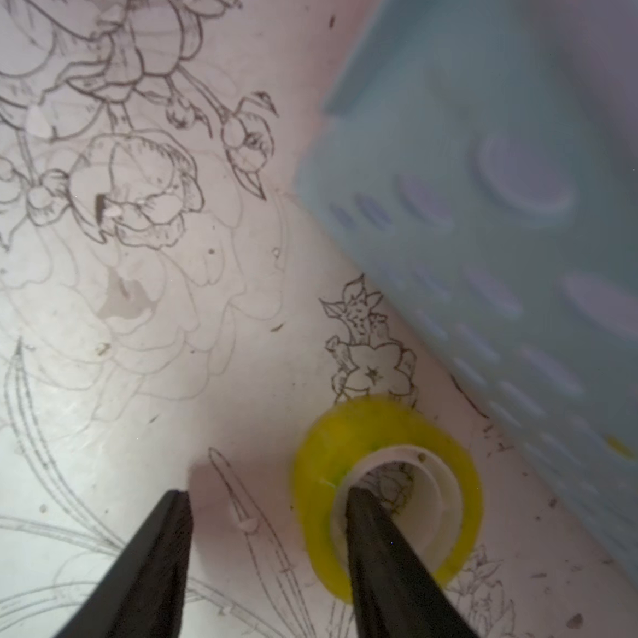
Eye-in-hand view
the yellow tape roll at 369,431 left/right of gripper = Right.
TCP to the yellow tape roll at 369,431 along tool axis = 13 millimeters.
